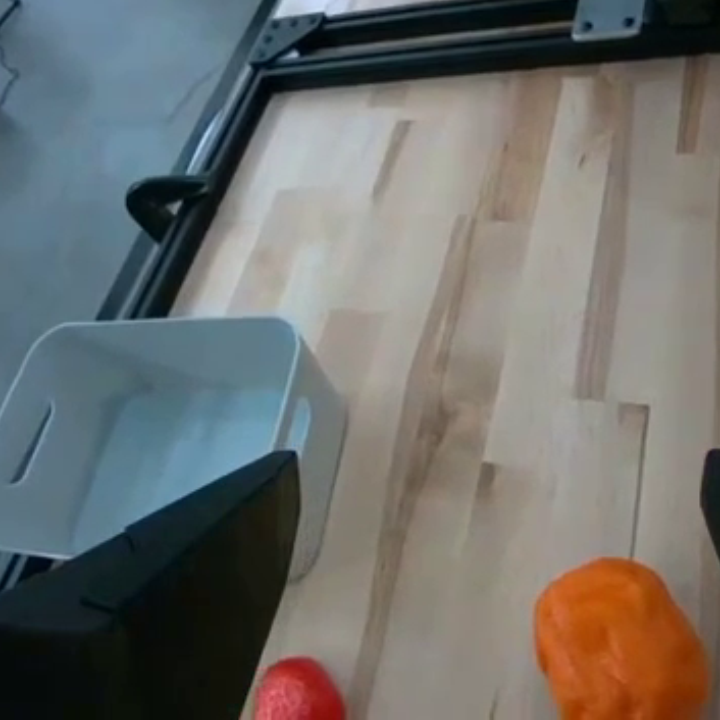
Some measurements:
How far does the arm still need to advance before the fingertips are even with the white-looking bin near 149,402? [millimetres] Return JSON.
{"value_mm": 328}
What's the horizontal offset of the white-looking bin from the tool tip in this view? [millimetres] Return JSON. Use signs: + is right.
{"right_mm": -219}
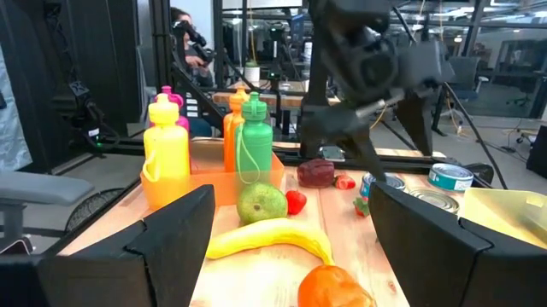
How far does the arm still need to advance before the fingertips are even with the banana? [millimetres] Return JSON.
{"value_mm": 237}
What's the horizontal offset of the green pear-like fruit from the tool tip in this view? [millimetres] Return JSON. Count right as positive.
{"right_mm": -28}
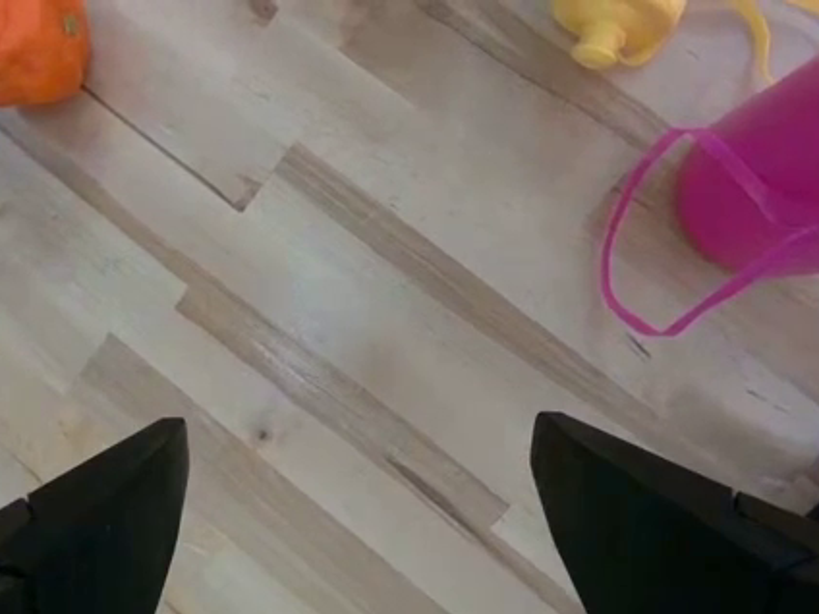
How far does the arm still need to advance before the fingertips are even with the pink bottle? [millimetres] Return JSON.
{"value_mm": 84}
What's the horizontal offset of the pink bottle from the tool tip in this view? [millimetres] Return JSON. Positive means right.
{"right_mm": 127}
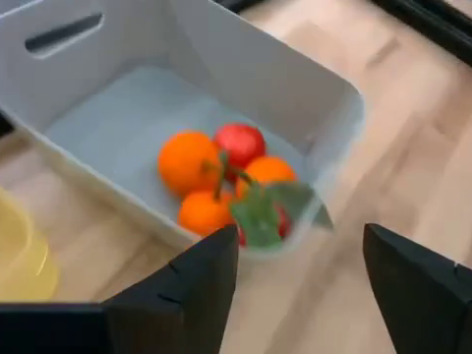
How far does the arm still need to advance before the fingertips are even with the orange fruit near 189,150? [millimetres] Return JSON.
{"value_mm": 100}
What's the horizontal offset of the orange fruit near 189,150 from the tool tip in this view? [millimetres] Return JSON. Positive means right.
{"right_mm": -65}
